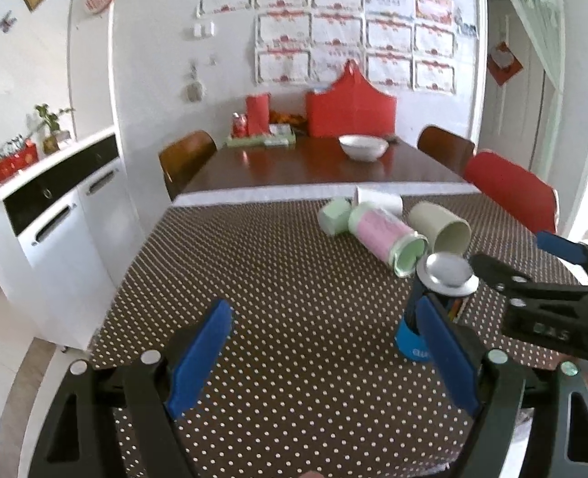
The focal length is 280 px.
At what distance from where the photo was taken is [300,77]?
4.046 ft

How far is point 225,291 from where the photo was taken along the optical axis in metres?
0.388

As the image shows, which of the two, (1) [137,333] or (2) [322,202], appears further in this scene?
(2) [322,202]

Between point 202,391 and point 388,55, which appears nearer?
point 202,391

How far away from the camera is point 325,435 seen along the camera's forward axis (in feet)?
0.692

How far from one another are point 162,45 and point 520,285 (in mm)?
1636

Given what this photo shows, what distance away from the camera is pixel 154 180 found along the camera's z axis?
148.2 centimetres

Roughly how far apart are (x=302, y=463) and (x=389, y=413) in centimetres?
9.7

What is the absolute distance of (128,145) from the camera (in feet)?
4.452

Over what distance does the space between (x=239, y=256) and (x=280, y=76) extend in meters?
1.138

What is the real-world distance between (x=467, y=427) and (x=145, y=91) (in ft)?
5.647

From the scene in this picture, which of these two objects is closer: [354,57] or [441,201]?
[441,201]

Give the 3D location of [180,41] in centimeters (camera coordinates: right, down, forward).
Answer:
(-62.0, -99.4, 108.4)

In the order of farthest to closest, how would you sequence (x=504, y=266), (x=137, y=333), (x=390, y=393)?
(x=137, y=333) → (x=390, y=393) → (x=504, y=266)

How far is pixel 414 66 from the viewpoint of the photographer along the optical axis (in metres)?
1.191

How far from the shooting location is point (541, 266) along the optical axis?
1.214 feet

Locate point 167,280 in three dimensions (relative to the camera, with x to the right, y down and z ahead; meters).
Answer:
(-0.200, 0.066, 0.405)

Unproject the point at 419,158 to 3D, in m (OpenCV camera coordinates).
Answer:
(0.461, -0.297, 0.929)

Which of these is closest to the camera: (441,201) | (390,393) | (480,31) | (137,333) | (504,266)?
(504,266)

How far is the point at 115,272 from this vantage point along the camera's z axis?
1.326m

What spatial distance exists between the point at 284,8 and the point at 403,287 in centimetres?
138.6

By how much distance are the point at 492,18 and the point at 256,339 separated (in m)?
2.918

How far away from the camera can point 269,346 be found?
308 mm
